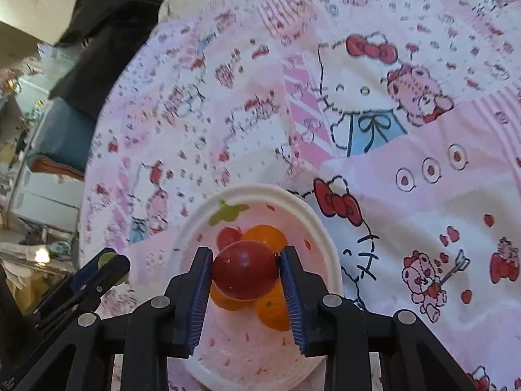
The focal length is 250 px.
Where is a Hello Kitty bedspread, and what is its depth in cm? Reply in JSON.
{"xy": [394, 71], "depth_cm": 17.2}
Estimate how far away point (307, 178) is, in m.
0.200
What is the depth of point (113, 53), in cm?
68.4
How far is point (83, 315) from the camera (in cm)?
6.5
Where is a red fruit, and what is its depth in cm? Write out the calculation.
Location: (246, 271)
Edge pixels: (245, 239), (245, 300)
Size in the image = 300 - 239 = 61 px
Physical size ≈ 2.9 cm
Distance = focal length × physical size / size in the image = 250 × 2.9 / 61 = 11.9 cm
